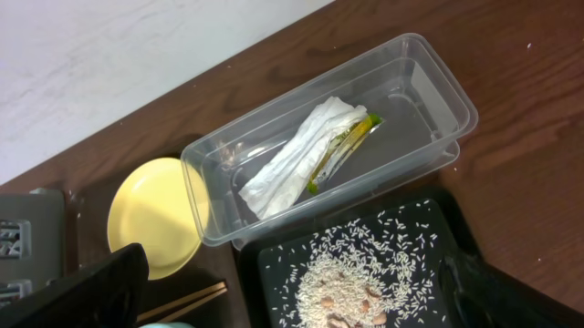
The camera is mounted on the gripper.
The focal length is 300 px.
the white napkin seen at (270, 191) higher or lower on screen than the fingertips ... Higher.
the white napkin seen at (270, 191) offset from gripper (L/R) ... 2.8 cm to the left.
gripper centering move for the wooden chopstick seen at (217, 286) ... 10.2 cm to the left, 25.9 cm down.
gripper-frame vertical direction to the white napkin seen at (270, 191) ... Down.
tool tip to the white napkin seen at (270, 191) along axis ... 28.4 cm.
